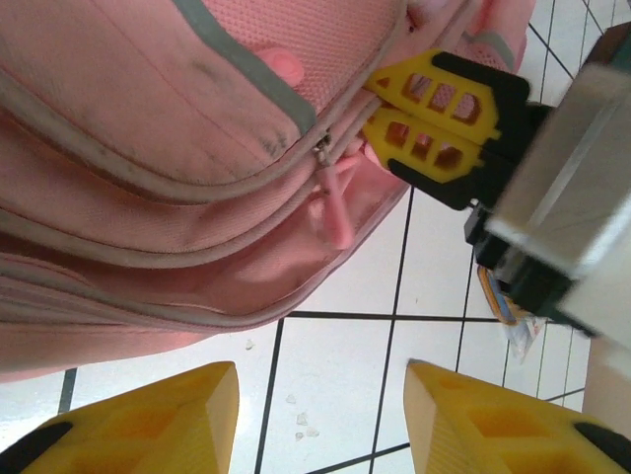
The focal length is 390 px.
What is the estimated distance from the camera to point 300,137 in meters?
0.133

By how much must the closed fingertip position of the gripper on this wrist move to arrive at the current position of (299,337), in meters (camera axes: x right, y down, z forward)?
(-0.010, 0.023, 0.134)

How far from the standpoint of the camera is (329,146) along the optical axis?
0.148 metres

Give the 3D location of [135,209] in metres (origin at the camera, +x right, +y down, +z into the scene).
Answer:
(-0.051, -0.008, 0.110)

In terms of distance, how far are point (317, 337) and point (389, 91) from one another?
14.5 cm

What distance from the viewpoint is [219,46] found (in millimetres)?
115

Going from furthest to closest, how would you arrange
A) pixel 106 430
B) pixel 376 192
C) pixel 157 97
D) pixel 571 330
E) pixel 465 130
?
pixel 571 330 → pixel 376 192 → pixel 465 130 → pixel 157 97 → pixel 106 430

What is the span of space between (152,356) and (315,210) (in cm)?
10.0

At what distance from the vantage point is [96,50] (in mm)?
97

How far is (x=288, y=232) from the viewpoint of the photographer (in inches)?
6.04

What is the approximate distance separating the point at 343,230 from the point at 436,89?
65mm

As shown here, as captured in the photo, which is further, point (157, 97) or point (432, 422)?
point (157, 97)

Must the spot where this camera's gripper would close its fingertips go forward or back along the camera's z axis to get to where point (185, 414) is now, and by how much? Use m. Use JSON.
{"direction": "back", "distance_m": 0.027}

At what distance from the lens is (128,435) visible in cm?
6.3

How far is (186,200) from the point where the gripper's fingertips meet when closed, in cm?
6.3

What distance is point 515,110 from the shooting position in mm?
135

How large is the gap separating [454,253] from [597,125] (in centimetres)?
25.3

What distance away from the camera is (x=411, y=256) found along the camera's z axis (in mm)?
291

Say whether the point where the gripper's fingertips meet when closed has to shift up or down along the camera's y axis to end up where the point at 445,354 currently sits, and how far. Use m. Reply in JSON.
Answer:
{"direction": "down", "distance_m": 0.063}

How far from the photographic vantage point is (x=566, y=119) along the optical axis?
89 mm

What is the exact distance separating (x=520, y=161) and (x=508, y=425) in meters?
0.098

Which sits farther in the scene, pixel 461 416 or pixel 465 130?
pixel 465 130

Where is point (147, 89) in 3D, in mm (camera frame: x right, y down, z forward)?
(-45, -41, 105)

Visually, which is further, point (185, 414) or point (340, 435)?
point (340, 435)

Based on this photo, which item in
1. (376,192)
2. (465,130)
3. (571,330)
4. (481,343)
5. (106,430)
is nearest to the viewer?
(106,430)

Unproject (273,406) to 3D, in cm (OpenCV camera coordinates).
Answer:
(-2.3, 9.4, 21.9)

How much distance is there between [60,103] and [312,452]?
228mm
